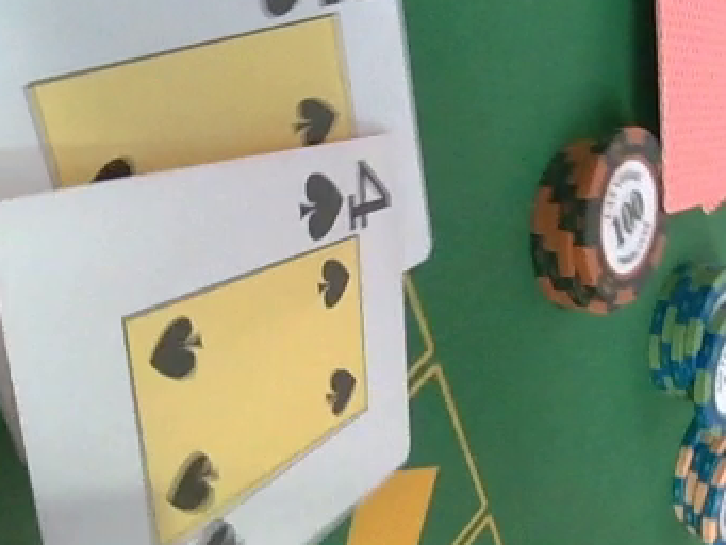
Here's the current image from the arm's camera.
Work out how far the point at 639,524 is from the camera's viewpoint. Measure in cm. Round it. 25 cm
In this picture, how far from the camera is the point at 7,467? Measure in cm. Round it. 10 cm
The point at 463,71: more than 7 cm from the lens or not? yes
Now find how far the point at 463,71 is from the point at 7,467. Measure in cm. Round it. 11 cm
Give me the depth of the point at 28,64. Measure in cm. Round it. 10 cm
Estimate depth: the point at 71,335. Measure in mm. 95 mm
